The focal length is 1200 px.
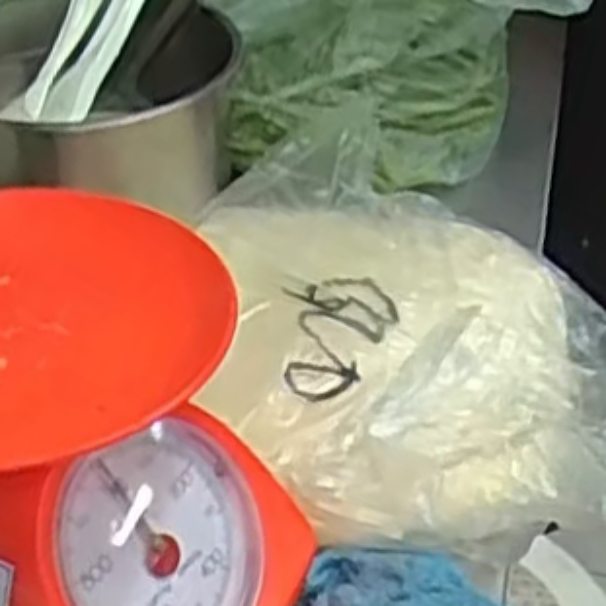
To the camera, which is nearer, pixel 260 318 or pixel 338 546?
pixel 338 546

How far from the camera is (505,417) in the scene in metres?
0.586

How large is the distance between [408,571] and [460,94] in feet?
1.434

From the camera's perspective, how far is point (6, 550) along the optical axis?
0.452 m

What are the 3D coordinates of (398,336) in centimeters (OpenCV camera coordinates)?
(5.1, 1.8, 64.3)

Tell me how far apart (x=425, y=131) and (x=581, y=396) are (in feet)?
0.861

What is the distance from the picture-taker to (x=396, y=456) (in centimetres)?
55.6

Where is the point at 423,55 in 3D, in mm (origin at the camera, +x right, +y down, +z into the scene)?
(85, -171, 854)

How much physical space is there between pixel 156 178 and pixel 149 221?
21.2 cm

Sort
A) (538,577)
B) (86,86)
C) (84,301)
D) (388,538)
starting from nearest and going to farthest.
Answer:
(84,301) → (388,538) → (86,86) → (538,577)

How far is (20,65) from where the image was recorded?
2.611 ft

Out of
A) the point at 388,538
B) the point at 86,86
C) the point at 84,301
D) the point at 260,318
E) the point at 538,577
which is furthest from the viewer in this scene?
the point at 538,577

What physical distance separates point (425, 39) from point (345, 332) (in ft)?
0.959

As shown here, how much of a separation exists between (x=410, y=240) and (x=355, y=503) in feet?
0.701

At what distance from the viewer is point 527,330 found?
67.7 cm

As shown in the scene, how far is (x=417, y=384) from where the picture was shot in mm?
607

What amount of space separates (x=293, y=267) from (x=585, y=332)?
0.176 metres

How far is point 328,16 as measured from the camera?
827mm

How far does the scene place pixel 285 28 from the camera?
835mm

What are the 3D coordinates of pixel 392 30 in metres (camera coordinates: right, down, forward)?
(0.062, -0.185, 0.841)

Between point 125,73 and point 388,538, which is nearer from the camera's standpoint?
point 388,538

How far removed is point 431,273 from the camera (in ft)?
2.245

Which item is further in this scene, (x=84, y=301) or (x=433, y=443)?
(x=433, y=443)
